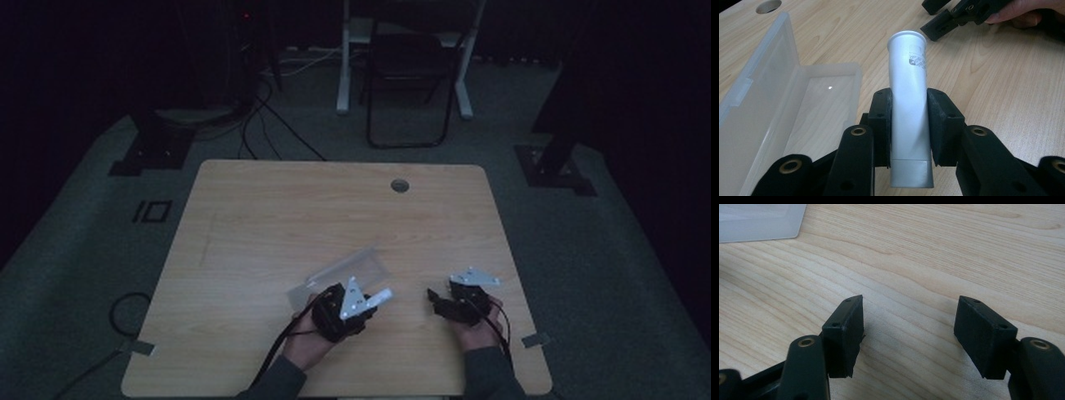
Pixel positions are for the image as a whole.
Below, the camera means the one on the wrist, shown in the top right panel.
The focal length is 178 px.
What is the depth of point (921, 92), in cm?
9.3
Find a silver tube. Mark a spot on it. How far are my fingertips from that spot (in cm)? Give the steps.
Where the fingertips would meet: at (907, 109), depth: about 11.4 cm
Silver tube: at (909, 101), depth: about 9.0 cm
Ahead = object depth - fingertip depth = 9.0 - 11.4 = -2.4 cm
Right of the fingertips: about -0.1 cm
Down from the fingertips: about -0.6 cm
Total distance = sqrt(ahead^2 + right^2 + down^2) = sqrt((-2.4)^2 + (-0.1)^2 + (-0.6)^2) = 2.5 cm
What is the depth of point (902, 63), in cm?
9.7
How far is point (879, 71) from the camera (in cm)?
21.5
